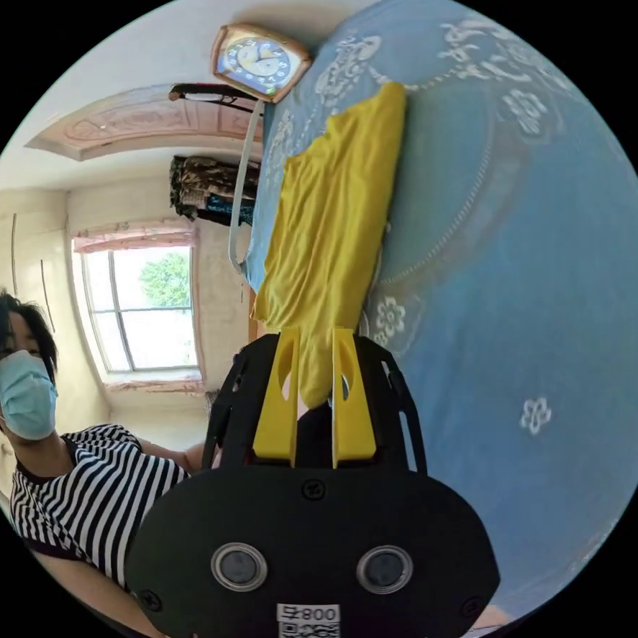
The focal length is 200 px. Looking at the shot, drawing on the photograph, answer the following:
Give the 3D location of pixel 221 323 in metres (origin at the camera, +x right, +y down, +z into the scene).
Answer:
(-1.856, 0.060, 3.575)

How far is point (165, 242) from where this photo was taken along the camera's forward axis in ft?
7.973

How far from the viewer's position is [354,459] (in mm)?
56

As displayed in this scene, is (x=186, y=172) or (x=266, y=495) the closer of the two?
(x=266, y=495)

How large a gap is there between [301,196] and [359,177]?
0.547 feet

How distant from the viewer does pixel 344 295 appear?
257 millimetres

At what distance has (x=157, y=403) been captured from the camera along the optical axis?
3.461m

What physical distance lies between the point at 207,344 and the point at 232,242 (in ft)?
11.051

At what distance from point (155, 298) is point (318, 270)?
155.65 inches

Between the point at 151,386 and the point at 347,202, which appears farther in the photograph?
the point at 151,386

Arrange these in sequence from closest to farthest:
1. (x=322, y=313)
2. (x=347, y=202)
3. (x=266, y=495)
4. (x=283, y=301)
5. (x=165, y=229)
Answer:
(x=266, y=495) → (x=347, y=202) → (x=322, y=313) → (x=283, y=301) → (x=165, y=229)

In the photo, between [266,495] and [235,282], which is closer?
[266,495]

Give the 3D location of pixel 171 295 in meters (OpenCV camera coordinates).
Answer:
(-2.661, -0.464, 3.054)

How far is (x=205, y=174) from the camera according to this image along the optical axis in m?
1.636

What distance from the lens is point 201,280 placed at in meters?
3.074

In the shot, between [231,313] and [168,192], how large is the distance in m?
2.376

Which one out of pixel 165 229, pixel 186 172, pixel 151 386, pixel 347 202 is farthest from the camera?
pixel 151 386

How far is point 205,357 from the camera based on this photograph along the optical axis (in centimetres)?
369.0

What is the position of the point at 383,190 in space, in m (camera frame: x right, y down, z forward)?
(0.073, -0.146, 0.196)

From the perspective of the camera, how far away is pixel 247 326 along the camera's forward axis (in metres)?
3.830

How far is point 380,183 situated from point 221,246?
3.389m

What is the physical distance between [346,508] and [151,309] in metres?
4.318

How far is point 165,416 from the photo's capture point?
337.6 centimetres
